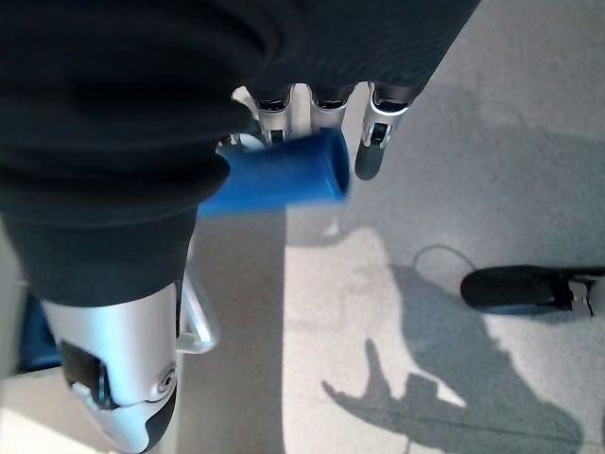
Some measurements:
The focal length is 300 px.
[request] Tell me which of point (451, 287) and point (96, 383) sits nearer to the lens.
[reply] point (96, 383)
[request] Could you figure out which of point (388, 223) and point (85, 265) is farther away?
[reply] point (388, 223)
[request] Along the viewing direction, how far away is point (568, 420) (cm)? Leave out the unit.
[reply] 42.8
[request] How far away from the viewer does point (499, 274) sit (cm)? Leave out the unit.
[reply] 47.9
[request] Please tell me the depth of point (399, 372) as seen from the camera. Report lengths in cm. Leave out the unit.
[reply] 52.1
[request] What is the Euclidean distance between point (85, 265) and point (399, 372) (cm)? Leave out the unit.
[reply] 55.4
